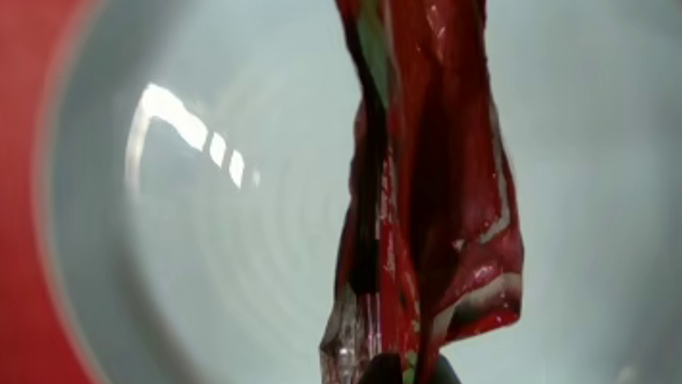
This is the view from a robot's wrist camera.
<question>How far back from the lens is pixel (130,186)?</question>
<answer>17.4 cm.</answer>
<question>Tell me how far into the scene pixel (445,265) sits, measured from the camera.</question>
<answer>8.6 cm.</answer>
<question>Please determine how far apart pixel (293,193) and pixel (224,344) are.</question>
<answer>4.9 cm.</answer>
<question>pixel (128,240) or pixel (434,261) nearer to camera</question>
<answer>Pixel (434,261).</answer>
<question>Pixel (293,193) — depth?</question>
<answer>16.8 cm.</answer>
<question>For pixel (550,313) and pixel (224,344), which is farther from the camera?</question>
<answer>Pixel (224,344).</answer>
